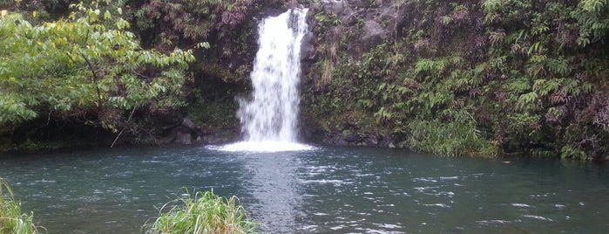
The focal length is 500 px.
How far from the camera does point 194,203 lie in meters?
6.34

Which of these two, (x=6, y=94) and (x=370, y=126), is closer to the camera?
(x=6, y=94)

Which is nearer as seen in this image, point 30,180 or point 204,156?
point 30,180

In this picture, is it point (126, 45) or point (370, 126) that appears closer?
point (126, 45)

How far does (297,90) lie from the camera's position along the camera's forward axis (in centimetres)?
1961

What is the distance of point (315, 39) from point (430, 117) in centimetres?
582

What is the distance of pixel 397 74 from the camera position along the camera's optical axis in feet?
58.1

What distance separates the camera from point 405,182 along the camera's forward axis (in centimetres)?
1111

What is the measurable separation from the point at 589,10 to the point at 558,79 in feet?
6.95

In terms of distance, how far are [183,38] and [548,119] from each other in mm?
13914

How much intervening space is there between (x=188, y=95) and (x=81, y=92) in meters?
12.6

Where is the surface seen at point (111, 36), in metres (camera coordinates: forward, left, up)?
(6.48, 2.50, 1.05)

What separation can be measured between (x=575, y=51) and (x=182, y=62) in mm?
11859

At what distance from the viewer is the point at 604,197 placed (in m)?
9.26

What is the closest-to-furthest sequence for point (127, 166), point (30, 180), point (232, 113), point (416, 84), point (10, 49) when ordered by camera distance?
point (10, 49) → point (30, 180) → point (127, 166) → point (416, 84) → point (232, 113)

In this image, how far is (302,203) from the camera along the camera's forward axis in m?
9.27

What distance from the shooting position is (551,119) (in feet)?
44.8

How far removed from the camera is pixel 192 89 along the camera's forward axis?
20.3 m

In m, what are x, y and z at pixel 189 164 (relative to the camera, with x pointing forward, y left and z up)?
(13.91, 3.20, -1.32)

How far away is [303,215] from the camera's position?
8414 mm

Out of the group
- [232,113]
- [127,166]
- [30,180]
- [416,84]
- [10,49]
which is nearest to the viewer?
[10,49]

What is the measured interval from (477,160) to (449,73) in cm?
370

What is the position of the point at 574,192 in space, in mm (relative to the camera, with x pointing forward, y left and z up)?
(9727, -5263, -1468)
